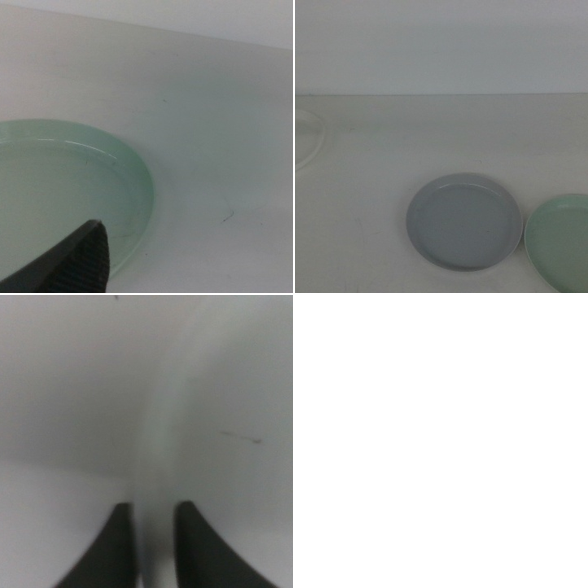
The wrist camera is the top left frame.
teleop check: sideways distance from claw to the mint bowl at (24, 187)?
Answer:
14.6 cm left
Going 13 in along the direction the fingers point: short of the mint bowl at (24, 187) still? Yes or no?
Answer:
no
